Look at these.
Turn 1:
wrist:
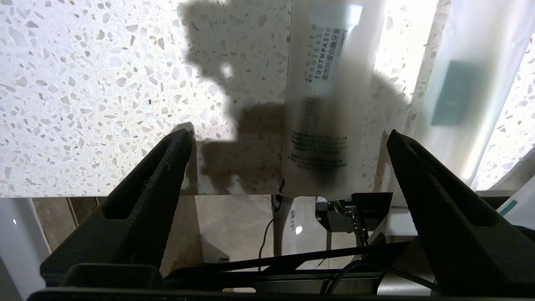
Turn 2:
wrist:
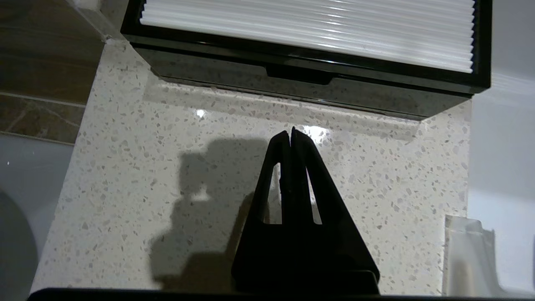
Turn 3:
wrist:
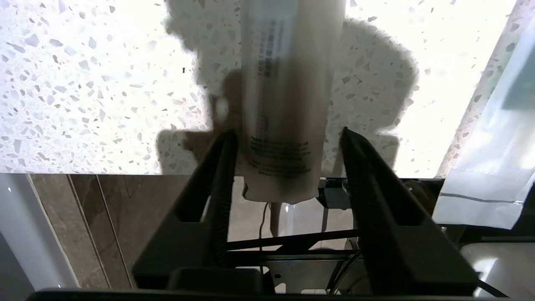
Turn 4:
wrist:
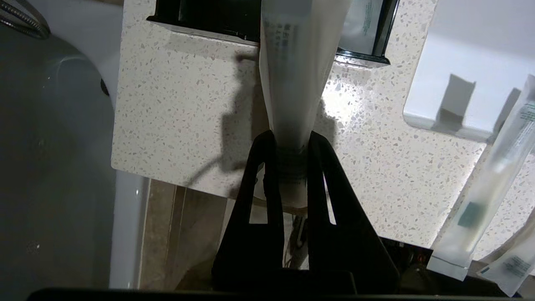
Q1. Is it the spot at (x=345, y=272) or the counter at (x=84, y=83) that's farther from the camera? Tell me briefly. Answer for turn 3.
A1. The spot at (x=345, y=272) is farther.

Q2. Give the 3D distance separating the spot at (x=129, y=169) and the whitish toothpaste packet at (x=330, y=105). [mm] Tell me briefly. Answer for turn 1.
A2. 108mm or so.

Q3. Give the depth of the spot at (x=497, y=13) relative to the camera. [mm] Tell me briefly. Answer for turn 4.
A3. 260mm from the camera.

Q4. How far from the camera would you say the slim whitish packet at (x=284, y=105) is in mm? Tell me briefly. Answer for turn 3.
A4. I'd say 114mm.

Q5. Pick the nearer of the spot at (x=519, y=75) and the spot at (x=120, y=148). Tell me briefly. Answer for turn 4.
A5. The spot at (x=519, y=75).

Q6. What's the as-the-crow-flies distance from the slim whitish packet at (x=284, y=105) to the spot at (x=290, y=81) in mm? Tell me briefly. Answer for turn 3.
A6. Best guess: 10mm.

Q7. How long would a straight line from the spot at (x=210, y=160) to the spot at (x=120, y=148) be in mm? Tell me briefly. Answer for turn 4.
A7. Around 103mm, point to point.

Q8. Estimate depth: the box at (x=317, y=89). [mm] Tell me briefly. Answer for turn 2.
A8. I'd estimate 201mm.

